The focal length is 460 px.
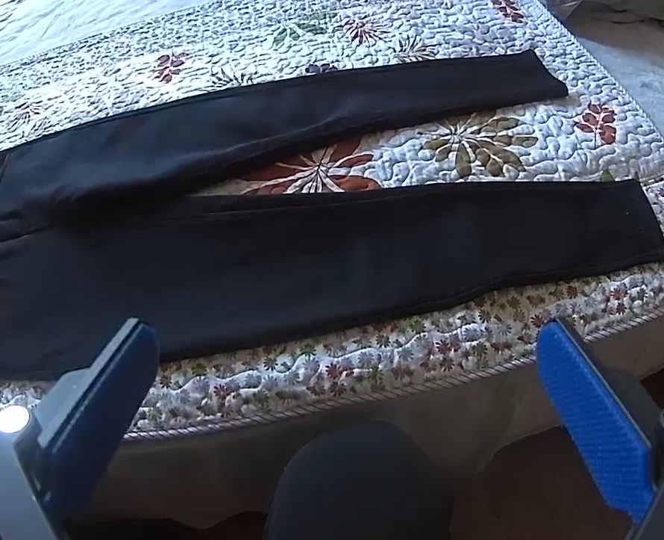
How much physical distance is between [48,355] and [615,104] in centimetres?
76.9

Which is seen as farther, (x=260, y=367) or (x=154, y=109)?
(x=154, y=109)

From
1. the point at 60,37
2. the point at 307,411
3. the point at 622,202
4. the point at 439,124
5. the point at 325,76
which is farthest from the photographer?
the point at 60,37

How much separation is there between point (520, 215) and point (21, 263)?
56.3cm

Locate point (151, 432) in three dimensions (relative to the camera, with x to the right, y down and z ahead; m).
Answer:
(-0.161, 0.151, 0.375)

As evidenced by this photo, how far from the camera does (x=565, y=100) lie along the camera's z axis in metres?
0.542

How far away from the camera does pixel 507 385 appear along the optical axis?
16.51 inches

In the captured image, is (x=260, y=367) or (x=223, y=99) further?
(x=223, y=99)

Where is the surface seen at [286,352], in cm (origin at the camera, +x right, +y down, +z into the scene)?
(-4.0, 7.3, 40.2)

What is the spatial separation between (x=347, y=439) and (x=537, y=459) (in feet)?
2.032

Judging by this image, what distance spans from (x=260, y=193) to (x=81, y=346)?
25.0 cm

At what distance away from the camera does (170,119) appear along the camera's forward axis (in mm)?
567

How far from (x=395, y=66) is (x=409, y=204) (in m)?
0.253

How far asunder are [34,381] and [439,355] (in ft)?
1.302

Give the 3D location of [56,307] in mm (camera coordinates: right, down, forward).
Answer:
(-289, 50, 421)

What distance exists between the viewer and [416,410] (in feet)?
1.360

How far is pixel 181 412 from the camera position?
0.381 metres

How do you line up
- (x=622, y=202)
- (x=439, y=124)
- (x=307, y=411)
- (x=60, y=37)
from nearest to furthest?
(x=307, y=411) < (x=622, y=202) < (x=439, y=124) < (x=60, y=37)

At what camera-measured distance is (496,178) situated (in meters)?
0.481

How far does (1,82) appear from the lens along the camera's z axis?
0.706 meters

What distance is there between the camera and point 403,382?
39.2 centimetres

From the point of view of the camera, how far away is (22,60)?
2.480 feet

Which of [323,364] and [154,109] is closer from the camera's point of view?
[323,364]
